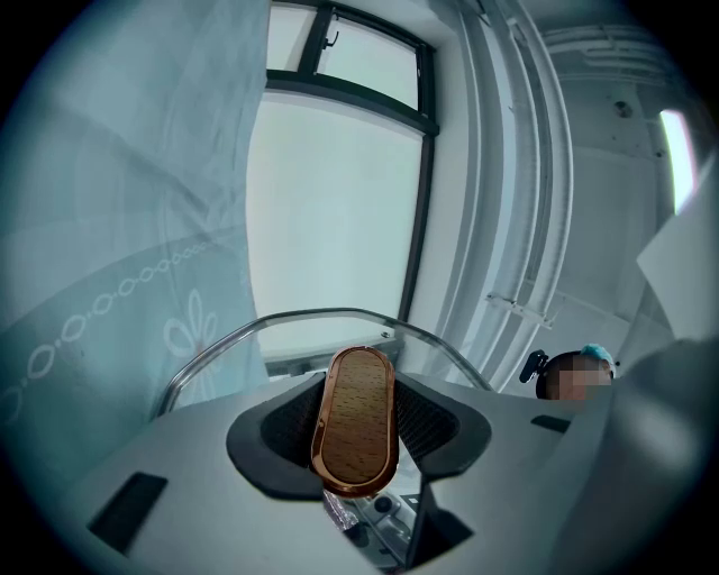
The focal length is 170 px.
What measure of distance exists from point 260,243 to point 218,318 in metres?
0.65

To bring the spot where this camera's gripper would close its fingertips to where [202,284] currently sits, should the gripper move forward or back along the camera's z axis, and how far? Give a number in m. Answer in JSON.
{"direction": "forward", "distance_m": 0.091}

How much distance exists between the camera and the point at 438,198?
0.98 metres

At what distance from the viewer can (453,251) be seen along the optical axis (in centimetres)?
93.0

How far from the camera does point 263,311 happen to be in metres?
0.90

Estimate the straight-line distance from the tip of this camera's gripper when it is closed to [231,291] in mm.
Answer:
403

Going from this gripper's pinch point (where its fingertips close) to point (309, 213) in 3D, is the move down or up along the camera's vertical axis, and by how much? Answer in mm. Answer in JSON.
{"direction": "up", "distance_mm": 450}

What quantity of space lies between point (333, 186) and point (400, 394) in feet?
3.24

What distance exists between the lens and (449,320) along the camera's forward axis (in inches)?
44.50

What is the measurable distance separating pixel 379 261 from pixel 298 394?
107.8 cm

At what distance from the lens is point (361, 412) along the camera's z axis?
75mm

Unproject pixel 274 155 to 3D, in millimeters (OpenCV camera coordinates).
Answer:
(-428, -663, 664)

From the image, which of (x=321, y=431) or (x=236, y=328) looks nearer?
(x=321, y=431)

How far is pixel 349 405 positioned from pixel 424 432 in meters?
0.04

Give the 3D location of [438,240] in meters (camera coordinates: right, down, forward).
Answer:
(0.505, -0.309, 1.024)

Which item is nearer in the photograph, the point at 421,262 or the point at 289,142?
the point at 289,142

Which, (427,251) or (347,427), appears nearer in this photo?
(347,427)

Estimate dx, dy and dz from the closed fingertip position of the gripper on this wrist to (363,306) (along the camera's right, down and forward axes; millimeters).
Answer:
(11, 70, 1067)

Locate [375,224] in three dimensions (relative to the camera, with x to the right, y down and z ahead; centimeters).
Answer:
(9.4, -40.2, 101.8)

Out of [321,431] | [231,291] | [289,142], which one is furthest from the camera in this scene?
[289,142]

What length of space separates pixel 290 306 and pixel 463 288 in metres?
1.13

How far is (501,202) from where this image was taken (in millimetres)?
788

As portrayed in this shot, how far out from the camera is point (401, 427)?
80mm

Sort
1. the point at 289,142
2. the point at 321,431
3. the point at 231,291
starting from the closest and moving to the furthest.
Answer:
the point at 321,431 < the point at 231,291 < the point at 289,142

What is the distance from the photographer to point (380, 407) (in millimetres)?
78

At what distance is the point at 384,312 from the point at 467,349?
670 mm

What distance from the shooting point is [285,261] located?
0.87 meters
